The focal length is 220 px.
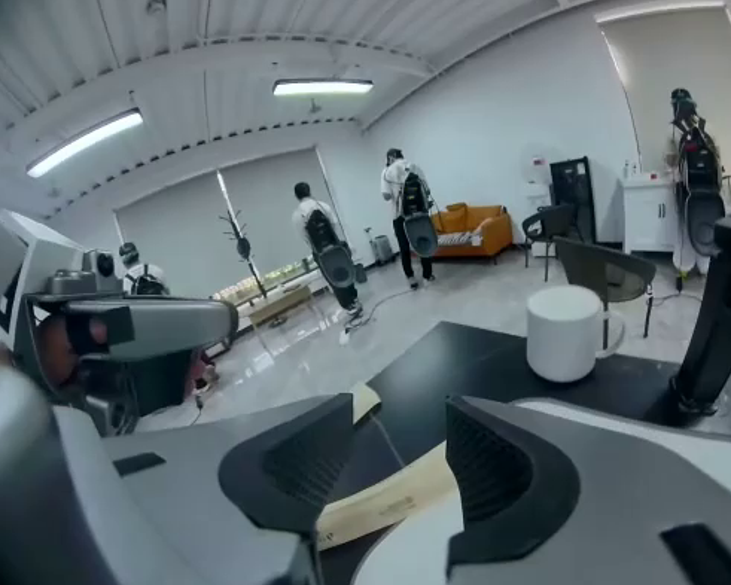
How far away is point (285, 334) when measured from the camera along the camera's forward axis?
109.23 inches

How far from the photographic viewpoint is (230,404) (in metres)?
1.748

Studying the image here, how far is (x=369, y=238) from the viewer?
4.225 m

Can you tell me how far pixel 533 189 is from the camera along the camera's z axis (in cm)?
187.7

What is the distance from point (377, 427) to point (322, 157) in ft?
14.098

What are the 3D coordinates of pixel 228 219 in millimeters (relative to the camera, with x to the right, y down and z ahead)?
(-2055, -1050, 3066)

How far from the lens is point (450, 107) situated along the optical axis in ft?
7.781

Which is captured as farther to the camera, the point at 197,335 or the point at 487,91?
the point at 487,91

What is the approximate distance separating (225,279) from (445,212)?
3.562 m

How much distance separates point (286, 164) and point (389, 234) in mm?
2277

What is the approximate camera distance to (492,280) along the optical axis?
207.8 cm

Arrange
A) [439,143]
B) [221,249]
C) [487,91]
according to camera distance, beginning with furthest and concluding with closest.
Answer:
[221,249]
[439,143]
[487,91]

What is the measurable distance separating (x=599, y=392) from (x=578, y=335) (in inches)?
3.41

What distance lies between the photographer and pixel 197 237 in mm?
3087

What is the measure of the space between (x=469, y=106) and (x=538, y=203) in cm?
157.5

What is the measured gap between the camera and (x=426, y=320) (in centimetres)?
189.6

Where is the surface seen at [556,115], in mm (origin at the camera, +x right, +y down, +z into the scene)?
(1951, -1902, 1461)

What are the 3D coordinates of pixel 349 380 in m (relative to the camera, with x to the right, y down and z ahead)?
(-0.125, 0.622, 1.557)

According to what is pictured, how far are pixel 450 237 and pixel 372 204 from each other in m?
1.857

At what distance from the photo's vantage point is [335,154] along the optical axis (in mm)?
3710

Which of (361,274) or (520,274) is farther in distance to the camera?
(361,274)

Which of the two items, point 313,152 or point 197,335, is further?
point 313,152

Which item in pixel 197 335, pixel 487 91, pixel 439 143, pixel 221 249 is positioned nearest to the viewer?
pixel 197 335
